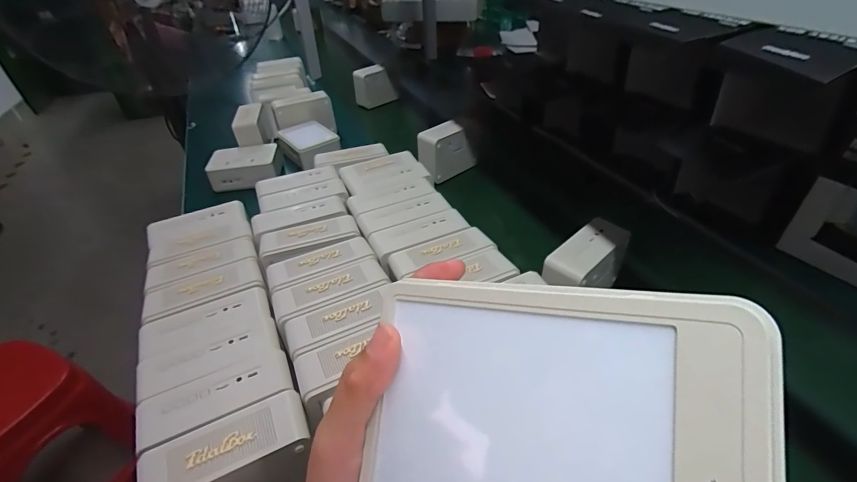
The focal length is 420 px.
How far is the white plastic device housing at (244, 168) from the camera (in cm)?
94.0
